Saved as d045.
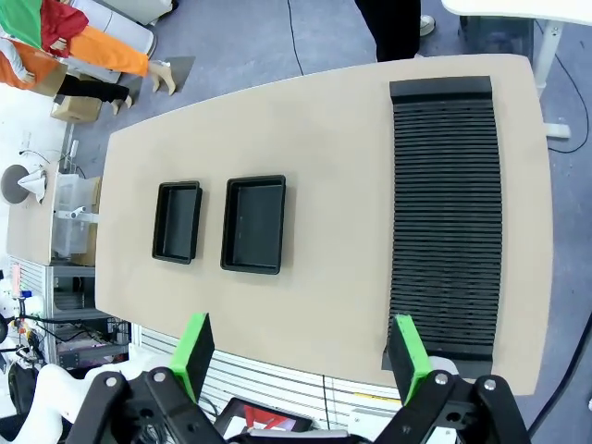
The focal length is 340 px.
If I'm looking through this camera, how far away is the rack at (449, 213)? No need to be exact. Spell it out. four hundred eighty-five millimetres
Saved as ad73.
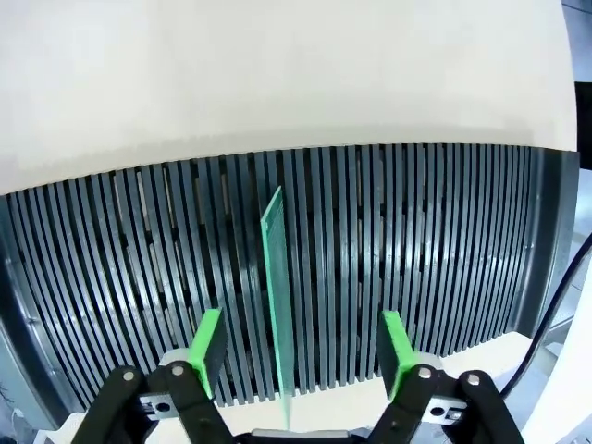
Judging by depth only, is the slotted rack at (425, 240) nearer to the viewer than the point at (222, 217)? no
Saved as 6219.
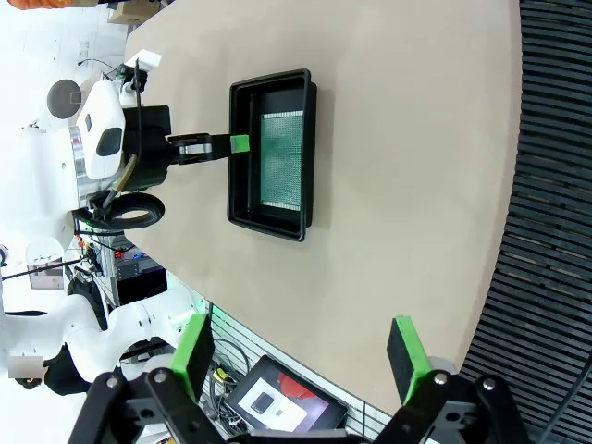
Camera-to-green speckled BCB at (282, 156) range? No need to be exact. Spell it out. four hundred four millimetres
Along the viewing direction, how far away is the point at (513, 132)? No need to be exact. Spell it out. two hundred twenty-one millimetres
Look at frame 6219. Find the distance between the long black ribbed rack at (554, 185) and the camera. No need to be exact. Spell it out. one hundred ninety millimetres
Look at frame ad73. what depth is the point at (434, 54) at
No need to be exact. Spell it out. two hundred four millimetres
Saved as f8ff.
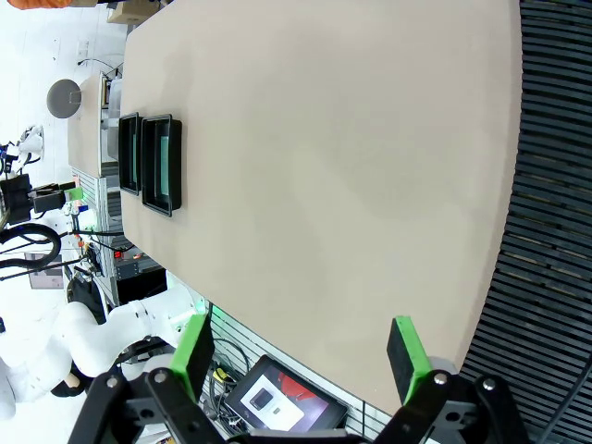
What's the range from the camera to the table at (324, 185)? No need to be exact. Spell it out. three hundred sixty-eight millimetres
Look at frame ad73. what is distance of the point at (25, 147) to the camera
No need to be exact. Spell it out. one hundred sixty-four millimetres
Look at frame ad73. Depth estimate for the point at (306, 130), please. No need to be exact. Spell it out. two hundred three millimetres
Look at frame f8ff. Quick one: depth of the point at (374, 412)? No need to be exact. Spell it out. five hundred thirty-five millimetres
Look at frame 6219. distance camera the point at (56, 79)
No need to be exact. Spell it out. two thousand three hundred sixty-three millimetres
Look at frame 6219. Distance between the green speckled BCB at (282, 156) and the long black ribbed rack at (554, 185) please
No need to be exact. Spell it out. three hundred four millimetres
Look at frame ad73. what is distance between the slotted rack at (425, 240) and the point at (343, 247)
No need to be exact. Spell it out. sixty-two millimetres
